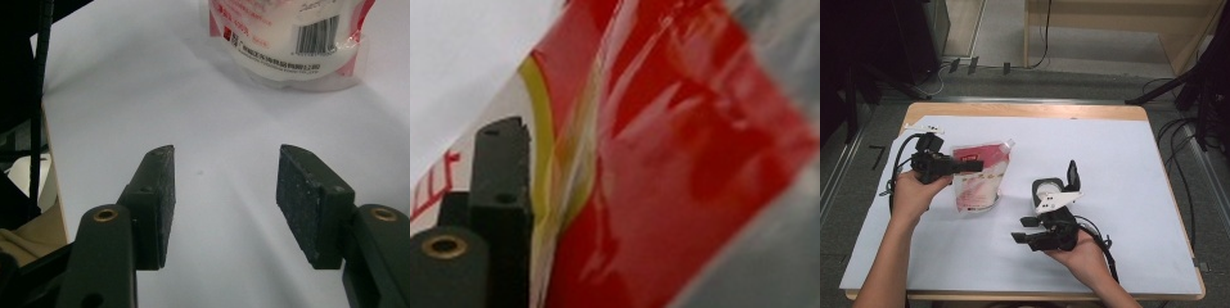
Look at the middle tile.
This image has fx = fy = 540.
Prompt: Guess how far pixel (438,138) is from the lens. Measure in cm. A rough figure will do. Tell me briefly.
Response: 28 cm, roughly.

Prompt: Which object, pixel (483,157) or pixel (411,264), has more distance to the camera? Tell me briefly.
Response: The farther one is pixel (483,157).

Prompt: Camera-to-pixel (478,249) range, in cm? A rough figure will do. Tell me briefly.
Response: I'd say 7 cm.

Prompt: What's the range from the camera to pixel (512,11), in cm? A rough figure will do. Tell me briefly.
Response: I'd say 39 cm.

Prompt: Is pixel (485,11) more than 50 cm from where the picture was taken? Reply YES or NO.
Response: NO

Prompt: How far is pixel (480,306) from where the picture was taken, in cm? A rough figure will do. Tell me briefly.
Response: 6 cm.

Prompt: I need the actual distance from pixel (438,138) to pixel (480,306), not the on-screen one. Measure in cm. A rough figure will do. Tell me briefly.
Response: Around 24 cm.

